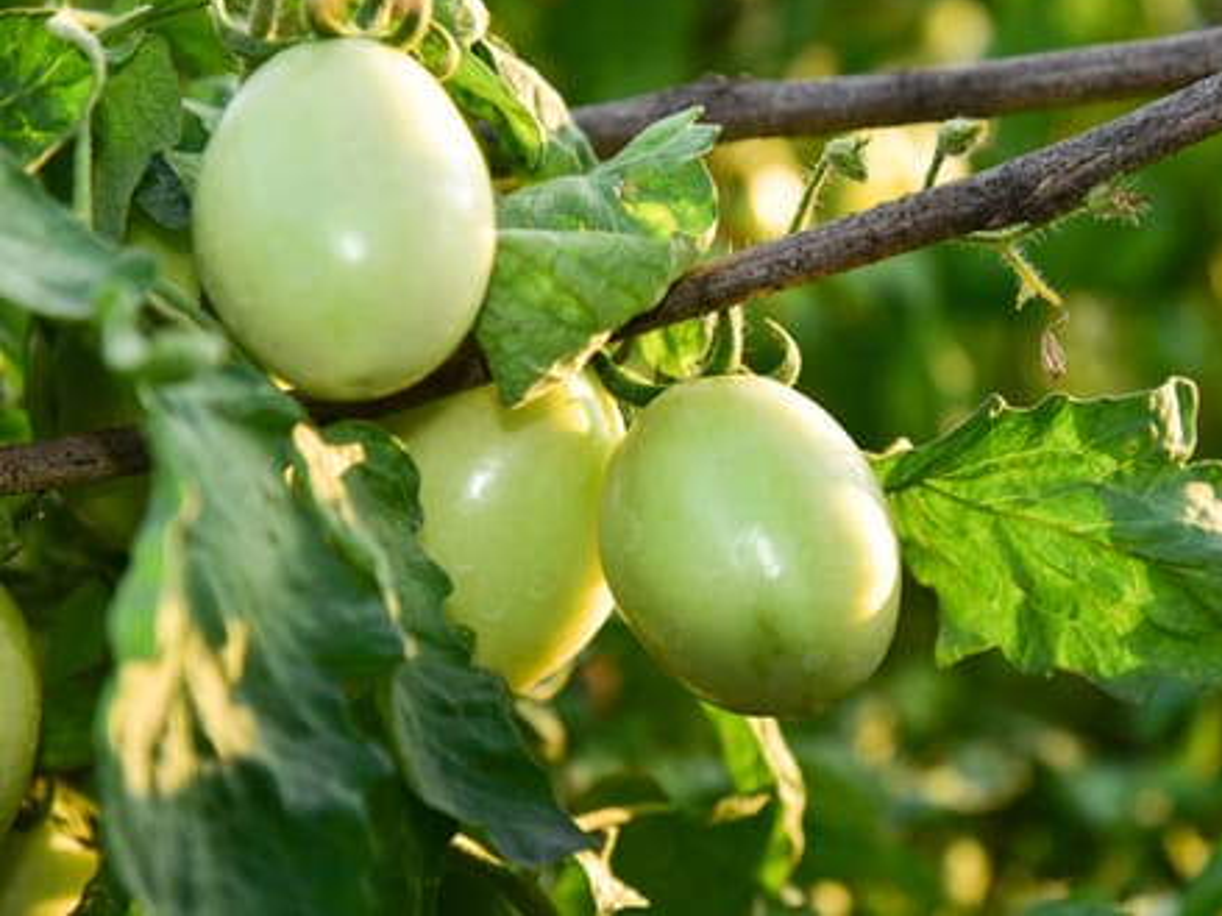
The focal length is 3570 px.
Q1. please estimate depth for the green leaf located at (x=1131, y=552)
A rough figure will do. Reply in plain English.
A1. 571 mm or so.

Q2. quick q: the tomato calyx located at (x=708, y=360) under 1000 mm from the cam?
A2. Yep.

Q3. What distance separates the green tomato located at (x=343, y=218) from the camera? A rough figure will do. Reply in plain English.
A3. It's about 510 mm away.

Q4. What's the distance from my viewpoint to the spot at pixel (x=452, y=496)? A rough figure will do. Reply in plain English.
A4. It's about 555 mm away.

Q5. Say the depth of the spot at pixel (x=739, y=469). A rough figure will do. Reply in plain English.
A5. The spot at pixel (x=739, y=469) sits about 543 mm away.

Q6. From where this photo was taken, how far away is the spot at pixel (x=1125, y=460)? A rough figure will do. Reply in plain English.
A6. That's 572 mm.

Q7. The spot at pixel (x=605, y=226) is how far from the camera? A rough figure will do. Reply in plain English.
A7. That's 554 mm.

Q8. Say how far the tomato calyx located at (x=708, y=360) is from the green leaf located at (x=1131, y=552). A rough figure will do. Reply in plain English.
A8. Straight line: 74 mm.

